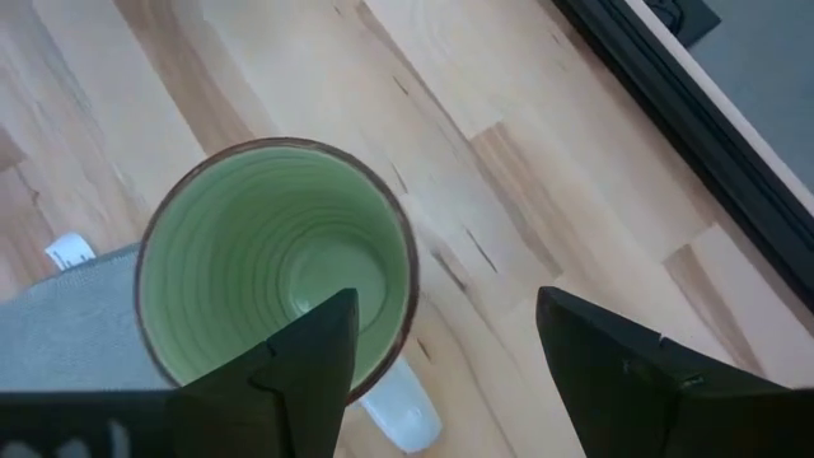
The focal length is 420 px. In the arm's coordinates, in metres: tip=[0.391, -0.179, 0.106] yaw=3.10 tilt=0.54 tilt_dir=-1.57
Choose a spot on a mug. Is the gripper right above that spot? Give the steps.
Mug: at (277, 228)
Where the gripper would land: (434, 305)
Error right in the picture ~ -0.071 m
Error up in the picture ~ 0.034 m
Picture right, in the arm's axes = (cos(yaw), sin(yaw)) = (cos(3.10), sin(3.10)) = (-0.999, 0.042)
Picture up, in the arm's axes = (-sin(yaw), cos(yaw)) = (-0.042, -0.999)
Move = error right * picture right + error up * picture up = -0.071 * (-0.999, 0.042) + 0.034 * (-0.042, -0.999) = (0.070, -0.037) m
New position = tip + move = (0.391, -0.179) + (0.070, -0.037) = (0.461, -0.216) m
Distance to move = sqrt(0.070**2 + (-0.037)**2) = 0.079 m
Lined up (within 0.02 m)? 0.079 >= 0.02, so no
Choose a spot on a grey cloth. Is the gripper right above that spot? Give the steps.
Grey cloth: at (71, 345)
Where the gripper would land: (434, 305)
Error right in the picture ~ -0.188 m
Error up in the picture ~ -0.021 m
Picture right, in the arm's axes = (cos(yaw), sin(yaw)) = (cos(3.10), sin(3.10)) = (-0.999, 0.042)
Picture up, in the arm's axes = (-sin(yaw), cos(yaw)) = (-0.042, -0.999)
Move = error right * picture right + error up * picture up = -0.188 * (-0.999, 0.042) + (-0.021) * (-0.042, -0.999) = (0.189, 0.013) m
New position = tip + move = (0.391, -0.179) + (0.189, 0.013) = (0.580, -0.166) m
Distance to move = sqrt(0.189**2 + 0.013**2) = 0.189 m
Lined up (within 0.02 m)? 0.189 >= 0.02, so no
